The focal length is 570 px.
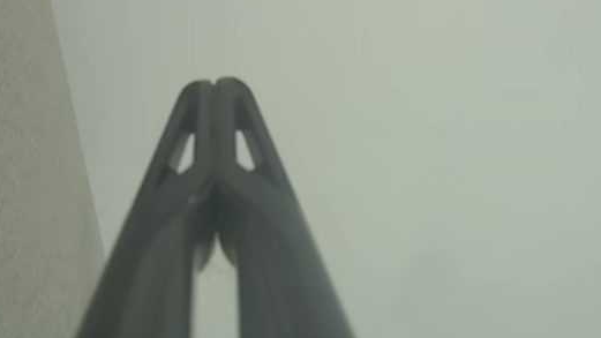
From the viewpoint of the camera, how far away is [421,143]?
0.800 meters

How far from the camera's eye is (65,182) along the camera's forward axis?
16.07 inches

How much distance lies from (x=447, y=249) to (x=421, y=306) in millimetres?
127

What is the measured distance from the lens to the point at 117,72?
67.2 centimetres

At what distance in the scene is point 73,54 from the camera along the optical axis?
2.125 feet

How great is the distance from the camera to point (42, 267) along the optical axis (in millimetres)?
368

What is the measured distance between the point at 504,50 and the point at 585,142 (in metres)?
0.216

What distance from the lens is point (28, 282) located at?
34.6 centimetres

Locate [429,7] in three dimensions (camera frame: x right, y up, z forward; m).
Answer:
(0.149, 0.186, 0.649)

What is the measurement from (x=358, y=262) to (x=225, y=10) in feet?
1.651

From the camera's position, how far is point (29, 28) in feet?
1.076

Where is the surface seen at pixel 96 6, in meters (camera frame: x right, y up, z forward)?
(-0.232, 0.182, 0.606)

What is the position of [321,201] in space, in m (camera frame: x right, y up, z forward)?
(0.028, -0.044, 0.859)

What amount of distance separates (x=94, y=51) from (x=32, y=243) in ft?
1.176

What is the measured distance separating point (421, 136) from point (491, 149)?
104mm

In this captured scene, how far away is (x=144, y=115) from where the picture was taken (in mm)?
723

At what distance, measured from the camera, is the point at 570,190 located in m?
0.890
